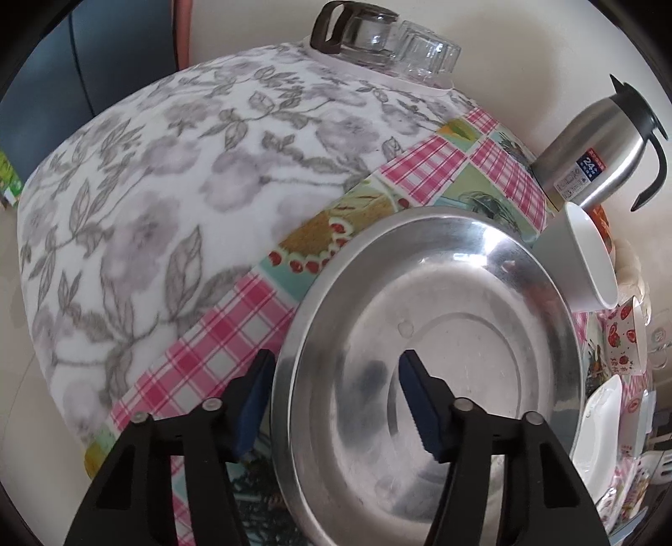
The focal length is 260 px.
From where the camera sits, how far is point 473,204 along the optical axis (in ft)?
0.678

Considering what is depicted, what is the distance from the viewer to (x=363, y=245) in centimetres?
12.2

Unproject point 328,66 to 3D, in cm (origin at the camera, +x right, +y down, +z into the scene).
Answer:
(-1.0, -32.2, 27.1)

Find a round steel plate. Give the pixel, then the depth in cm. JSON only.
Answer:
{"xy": [441, 318], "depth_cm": 15.4}

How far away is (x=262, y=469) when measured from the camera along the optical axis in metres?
0.100

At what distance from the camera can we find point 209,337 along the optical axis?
122 millimetres

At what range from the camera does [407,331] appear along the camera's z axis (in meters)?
0.146

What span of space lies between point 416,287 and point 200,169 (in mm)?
177

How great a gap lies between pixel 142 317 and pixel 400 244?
154 millimetres

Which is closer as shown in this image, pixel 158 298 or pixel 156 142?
pixel 158 298

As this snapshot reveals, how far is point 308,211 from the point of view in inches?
6.43

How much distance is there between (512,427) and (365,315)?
0.096 m

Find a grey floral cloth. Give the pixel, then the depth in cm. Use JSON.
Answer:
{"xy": [167, 189], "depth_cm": 14.9}

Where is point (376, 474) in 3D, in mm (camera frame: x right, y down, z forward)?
(22, 99, 111)

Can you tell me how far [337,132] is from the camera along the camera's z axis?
20.4cm

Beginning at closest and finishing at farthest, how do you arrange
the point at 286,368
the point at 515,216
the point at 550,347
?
the point at 286,368, the point at 550,347, the point at 515,216

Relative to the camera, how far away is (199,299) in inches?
5.05

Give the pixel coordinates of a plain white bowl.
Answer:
[588,261]

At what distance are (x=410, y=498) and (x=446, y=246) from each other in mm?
160

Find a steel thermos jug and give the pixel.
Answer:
[588, 159]

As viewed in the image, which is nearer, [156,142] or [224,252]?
[224,252]
